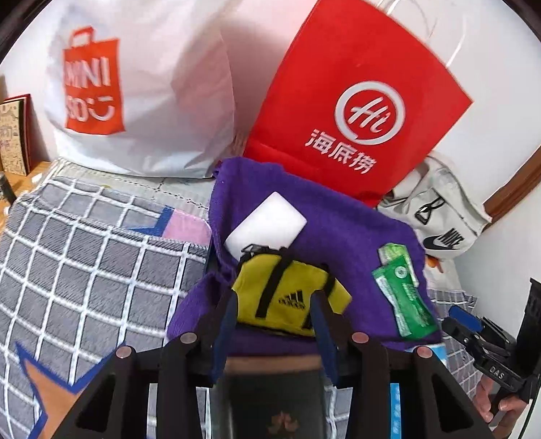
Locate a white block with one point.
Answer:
(267, 224)

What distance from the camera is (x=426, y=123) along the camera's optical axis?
208 mm

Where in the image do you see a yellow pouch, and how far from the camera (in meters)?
[288, 296], 0.183 meters

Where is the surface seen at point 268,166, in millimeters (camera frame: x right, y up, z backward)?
(-3, 65, -269)

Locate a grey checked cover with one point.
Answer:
(79, 263)

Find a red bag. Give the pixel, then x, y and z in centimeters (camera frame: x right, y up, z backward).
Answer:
(353, 108), at (9.2, 12.7, -21.6)

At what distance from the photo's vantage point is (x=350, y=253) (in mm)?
294

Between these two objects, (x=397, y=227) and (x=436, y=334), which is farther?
(x=397, y=227)

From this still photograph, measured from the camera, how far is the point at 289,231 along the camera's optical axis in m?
0.225

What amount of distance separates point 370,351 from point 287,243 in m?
0.156

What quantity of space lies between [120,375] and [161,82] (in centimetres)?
17.1

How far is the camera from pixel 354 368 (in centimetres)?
6.0

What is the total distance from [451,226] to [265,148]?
373mm

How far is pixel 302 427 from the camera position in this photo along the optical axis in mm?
98

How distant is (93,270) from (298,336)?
0.674 ft

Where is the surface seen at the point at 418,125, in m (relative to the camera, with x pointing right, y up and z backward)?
(0.182, 0.123, -0.213)

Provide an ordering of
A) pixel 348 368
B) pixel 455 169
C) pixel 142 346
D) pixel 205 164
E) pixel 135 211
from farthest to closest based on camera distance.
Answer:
pixel 455 169, pixel 205 164, pixel 135 211, pixel 142 346, pixel 348 368

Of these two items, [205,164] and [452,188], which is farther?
[452,188]

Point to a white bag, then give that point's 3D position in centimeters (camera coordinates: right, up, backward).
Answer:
(140, 86), at (-9.5, 10.0, -12.1)

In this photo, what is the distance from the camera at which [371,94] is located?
0.198 meters

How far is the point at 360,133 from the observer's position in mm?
239

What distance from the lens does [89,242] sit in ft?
0.540
